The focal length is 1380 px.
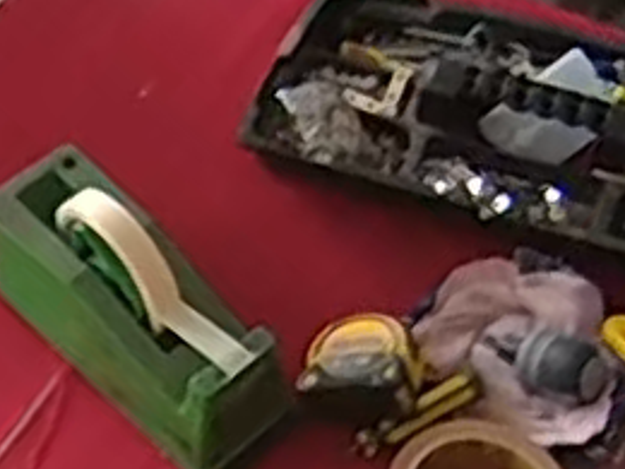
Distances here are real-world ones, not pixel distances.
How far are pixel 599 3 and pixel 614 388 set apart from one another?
1494 millimetres

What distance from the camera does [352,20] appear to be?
102.7 cm

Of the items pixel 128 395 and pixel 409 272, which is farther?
pixel 409 272

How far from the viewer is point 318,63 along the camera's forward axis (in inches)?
39.70

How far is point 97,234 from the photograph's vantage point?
2.616 ft

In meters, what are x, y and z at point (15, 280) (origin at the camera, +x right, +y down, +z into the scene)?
(-0.185, 0.028, 0.854)

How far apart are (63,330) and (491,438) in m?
0.269

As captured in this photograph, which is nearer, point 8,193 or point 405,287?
point 8,193

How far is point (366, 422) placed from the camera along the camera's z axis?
829mm

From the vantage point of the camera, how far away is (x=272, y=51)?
0.997 meters

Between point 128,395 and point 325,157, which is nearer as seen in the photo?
point 128,395

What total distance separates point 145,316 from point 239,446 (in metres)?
0.094

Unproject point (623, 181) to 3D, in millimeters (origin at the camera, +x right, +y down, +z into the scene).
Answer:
(205, -35, 927)

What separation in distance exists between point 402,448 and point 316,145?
0.776 ft

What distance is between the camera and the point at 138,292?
0.794 metres

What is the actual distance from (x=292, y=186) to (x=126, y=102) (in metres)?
0.147

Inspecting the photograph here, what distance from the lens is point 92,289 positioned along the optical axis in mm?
805

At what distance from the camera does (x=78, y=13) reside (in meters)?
1.020

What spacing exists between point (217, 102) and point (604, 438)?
37.1cm

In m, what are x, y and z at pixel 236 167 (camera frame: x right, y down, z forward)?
(-0.055, -0.049, 1.003)

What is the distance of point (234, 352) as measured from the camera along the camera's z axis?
0.778 metres
